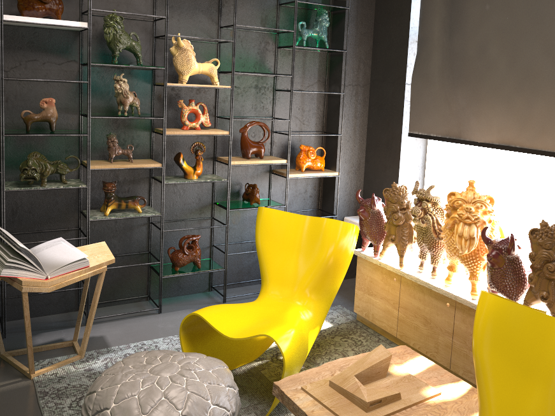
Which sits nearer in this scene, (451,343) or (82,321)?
(451,343)

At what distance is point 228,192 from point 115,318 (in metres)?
1.17

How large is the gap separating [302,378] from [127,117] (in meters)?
2.02

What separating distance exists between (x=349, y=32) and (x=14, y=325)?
3267 mm

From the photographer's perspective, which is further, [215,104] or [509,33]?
[215,104]

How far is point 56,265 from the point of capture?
3.16m

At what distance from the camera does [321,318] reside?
3.37 m

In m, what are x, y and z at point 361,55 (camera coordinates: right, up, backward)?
(0.70, 1.27, -4.59)

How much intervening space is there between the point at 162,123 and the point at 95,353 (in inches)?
63.7

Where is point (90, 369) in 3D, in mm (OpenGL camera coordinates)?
(-1051, -902, -3276)

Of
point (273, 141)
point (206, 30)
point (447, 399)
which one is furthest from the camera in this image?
point (273, 141)

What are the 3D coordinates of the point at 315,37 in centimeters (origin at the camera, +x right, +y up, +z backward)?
(30, 135, -438)

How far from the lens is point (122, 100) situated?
3.66 metres

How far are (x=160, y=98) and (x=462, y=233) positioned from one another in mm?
2275

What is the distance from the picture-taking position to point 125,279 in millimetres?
4188

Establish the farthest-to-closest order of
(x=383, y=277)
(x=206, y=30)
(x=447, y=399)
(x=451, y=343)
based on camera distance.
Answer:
(x=206, y=30) > (x=383, y=277) > (x=451, y=343) > (x=447, y=399)

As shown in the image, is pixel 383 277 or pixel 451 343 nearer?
pixel 451 343

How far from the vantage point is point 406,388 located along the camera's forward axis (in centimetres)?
261

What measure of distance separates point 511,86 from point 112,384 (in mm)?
2824

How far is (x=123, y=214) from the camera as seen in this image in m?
3.86

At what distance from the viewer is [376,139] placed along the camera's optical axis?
468 centimetres

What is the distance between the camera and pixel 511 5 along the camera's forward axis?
135 inches

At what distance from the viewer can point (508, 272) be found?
2874 mm
